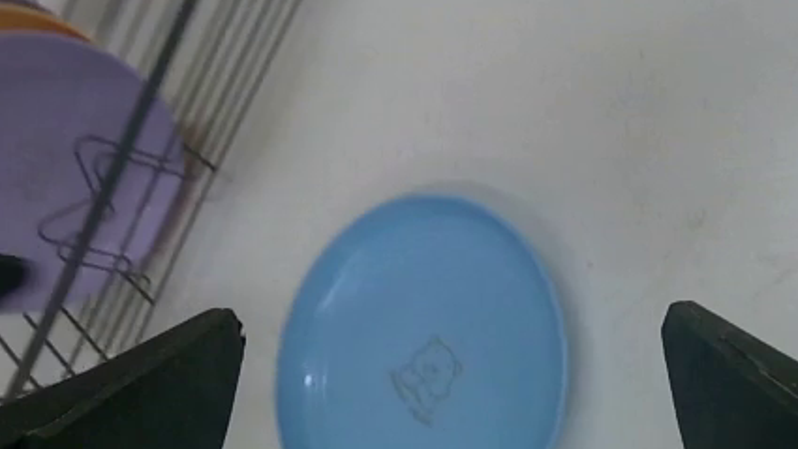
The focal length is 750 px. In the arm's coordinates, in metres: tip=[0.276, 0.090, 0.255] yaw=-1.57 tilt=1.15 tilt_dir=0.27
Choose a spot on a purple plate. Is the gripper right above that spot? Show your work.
Purple plate: at (19, 113)
Going straight down, the gripper lands at: (723, 350)
Error right in the image ≈ -0.379 m
Error up in the image ≈ 0.148 m
Image right, in the arm's axes = (cos(yaw), sin(yaw)) = (cos(-1.57), sin(-1.57)) = (0.001, -1.000)
Image up, in the arm's axes = (-sin(yaw), cos(yaw)) = (1.000, 0.001)
Move = error right × image right + error up × image up = -0.379 × (0.001, -1.000) + 0.148 × (1.000, 0.001) = (0.148, 0.379) m
Target = tip + move = (0.276, 0.090) + (0.148, 0.379) = (0.424, 0.469) m
Distance to move = √(0.148² + 0.379²) = 0.407 m
Lined up (within 0.02 m)? 0.407 ≥ 0.02, so no
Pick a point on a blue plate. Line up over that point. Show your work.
Blue plate: at (421, 363)
Going straight down, the gripper lands at: (723, 350)
Error right in the image ≈ -0.165 m
Error up in the image ≈ -0.004 m
Image right, in the arm's axes = (cos(yaw), sin(yaw)) = (cos(-1.57), sin(-1.57)) = (0.001, -1.000)
Image up, in the arm's axes = (-sin(yaw), cos(yaw)) = (1.000, 0.001)
Move = error right × image right + error up × image up = -0.165 × (0.001, -1.000) + (-0.004) × (1.000, 0.001) = (-0.004, 0.165) m
Target = tip + move = (0.276, 0.090) + (-0.004, 0.165) = (0.272, 0.255) m
Distance to move = √((-0.004)² + 0.165²) = 0.165 m
Lined up already (within 0.02 m)? 0.165 ≥ 0.02, so no
